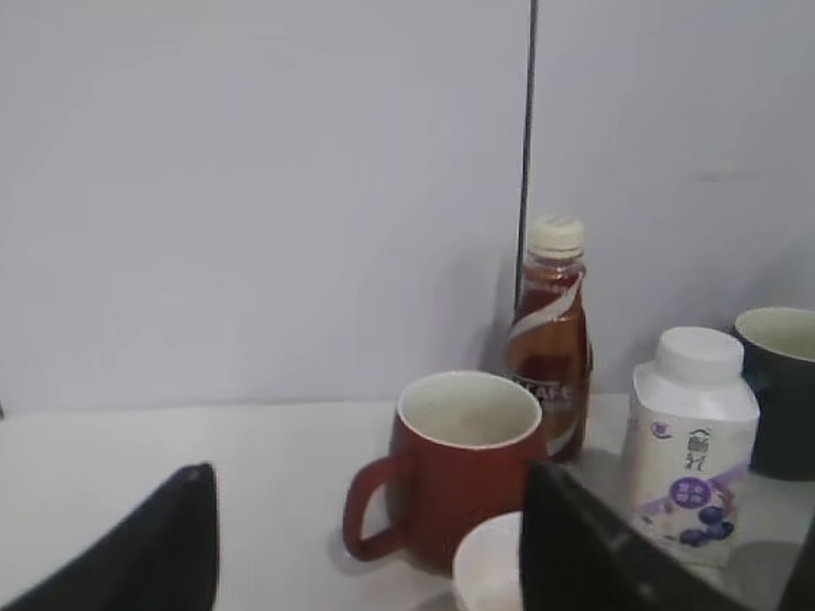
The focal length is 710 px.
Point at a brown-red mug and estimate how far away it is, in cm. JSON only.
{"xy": [452, 465], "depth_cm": 35.3}
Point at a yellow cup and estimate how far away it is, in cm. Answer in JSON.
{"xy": [504, 610], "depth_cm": 27.6}
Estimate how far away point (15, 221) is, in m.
0.493
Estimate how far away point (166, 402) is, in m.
0.549
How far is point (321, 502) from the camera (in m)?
0.437
